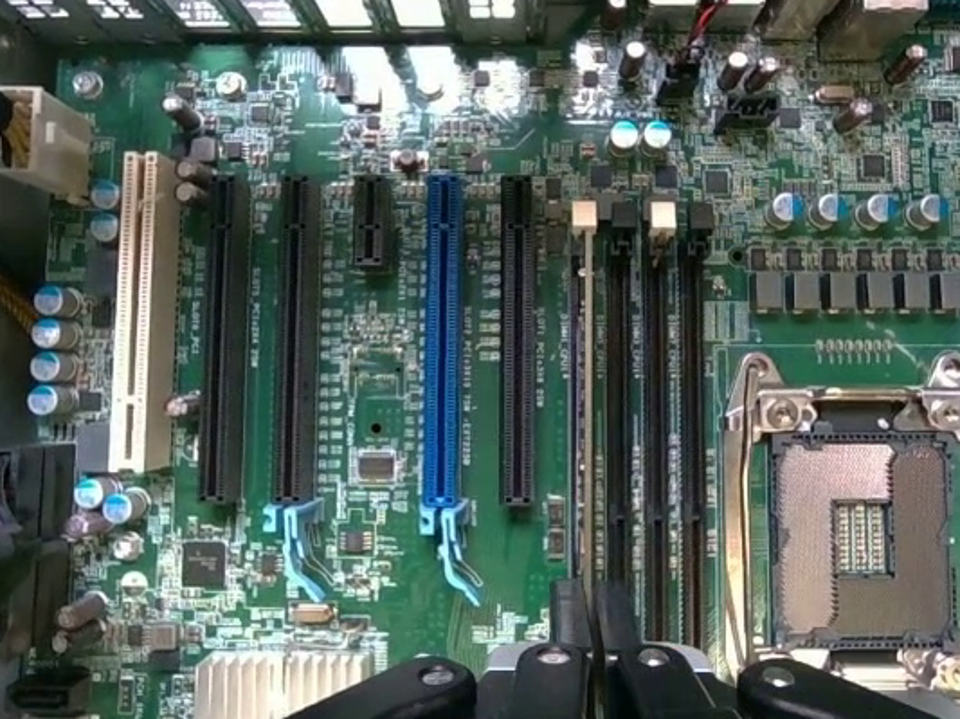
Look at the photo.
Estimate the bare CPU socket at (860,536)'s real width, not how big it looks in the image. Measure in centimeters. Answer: Roughly 4.8 centimeters.
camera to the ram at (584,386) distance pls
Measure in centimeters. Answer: Roughly 19.7 centimeters.
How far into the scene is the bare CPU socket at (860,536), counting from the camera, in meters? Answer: Roughly 0.195 meters.
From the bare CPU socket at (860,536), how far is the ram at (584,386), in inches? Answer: Roughly 3.4 inches.
